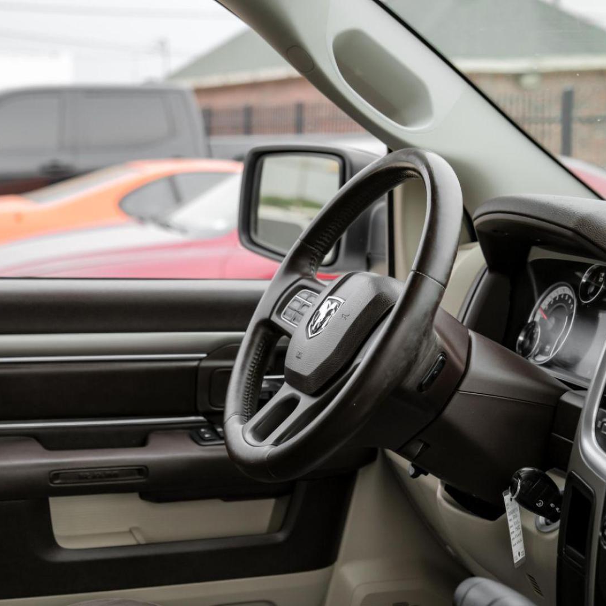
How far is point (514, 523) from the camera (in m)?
1.457
